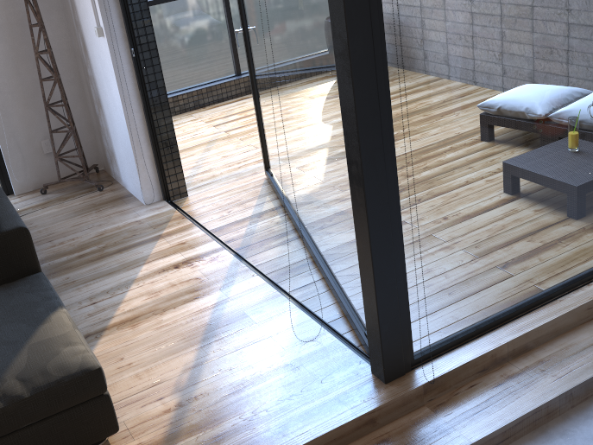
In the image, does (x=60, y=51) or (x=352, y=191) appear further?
(x=60, y=51)

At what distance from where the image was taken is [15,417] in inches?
107

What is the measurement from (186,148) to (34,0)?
1.71 metres

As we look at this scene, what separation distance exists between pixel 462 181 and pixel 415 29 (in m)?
0.65

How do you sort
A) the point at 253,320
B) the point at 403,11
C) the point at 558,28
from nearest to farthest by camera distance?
the point at 403,11 → the point at 558,28 → the point at 253,320

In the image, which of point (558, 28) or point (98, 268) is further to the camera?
point (98, 268)

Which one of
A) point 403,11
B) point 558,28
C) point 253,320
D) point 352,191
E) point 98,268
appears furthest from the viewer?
point 98,268

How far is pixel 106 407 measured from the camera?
9.48 feet

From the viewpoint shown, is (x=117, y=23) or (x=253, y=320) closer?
(x=253, y=320)

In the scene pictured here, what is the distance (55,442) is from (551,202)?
2220 millimetres

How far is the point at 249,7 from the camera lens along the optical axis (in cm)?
457

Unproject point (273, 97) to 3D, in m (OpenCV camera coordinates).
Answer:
(-0.14, -0.72, 4.41)

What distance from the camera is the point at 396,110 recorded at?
2.73 m

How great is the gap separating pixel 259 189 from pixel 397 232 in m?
2.44

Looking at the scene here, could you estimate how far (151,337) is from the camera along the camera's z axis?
3613 millimetres

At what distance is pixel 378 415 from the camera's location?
9.73 feet

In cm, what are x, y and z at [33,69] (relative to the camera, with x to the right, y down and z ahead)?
(-190, -110, 544)

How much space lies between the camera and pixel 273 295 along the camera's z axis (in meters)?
3.82

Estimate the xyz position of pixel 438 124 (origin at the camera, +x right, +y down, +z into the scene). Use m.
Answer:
(0.52, -0.36, 2.84)

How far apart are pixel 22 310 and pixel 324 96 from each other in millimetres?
1562

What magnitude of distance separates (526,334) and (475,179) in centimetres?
74

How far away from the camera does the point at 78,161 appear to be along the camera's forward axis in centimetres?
582

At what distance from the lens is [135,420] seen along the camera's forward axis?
307 cm
